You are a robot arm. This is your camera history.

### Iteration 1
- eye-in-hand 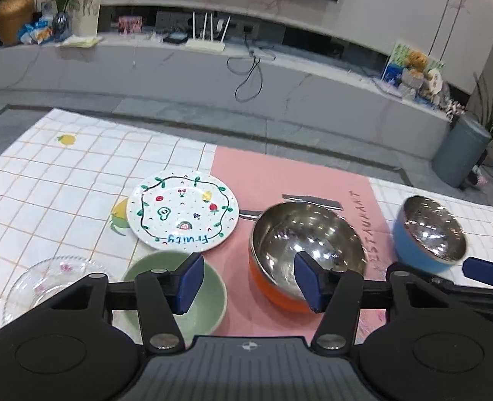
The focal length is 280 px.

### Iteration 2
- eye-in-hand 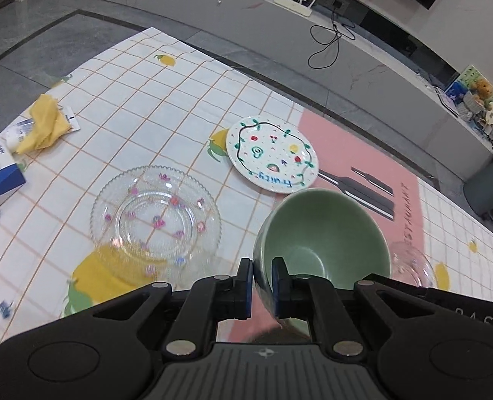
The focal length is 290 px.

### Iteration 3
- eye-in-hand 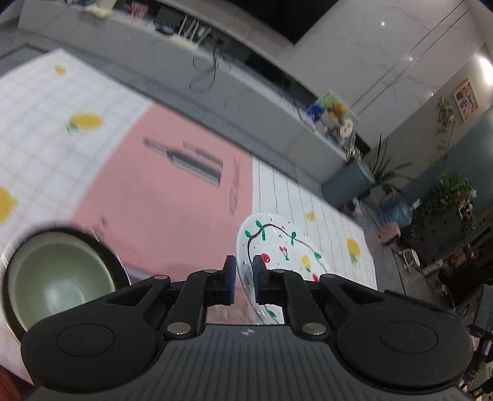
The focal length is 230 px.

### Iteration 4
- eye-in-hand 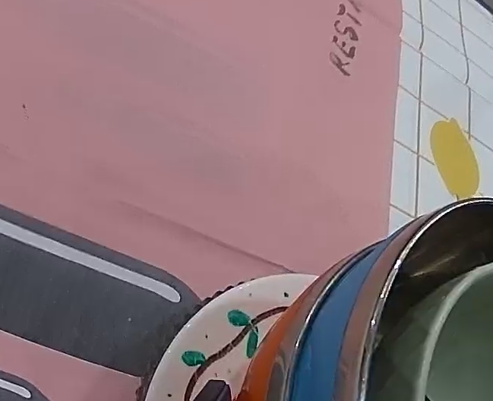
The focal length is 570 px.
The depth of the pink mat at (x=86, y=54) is 0.253m.
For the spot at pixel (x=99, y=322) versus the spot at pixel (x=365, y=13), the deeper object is the spot at pixel (x=365, y=13).
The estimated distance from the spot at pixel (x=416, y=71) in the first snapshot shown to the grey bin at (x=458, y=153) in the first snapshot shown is 0.525m.
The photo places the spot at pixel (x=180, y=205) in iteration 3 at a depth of 0.365m.
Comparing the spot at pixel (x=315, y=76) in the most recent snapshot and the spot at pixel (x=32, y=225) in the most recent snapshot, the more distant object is the spot at pixel (x=315, y=76) in the most recent snapshot.
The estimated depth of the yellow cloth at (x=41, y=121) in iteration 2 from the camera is 0.287m.
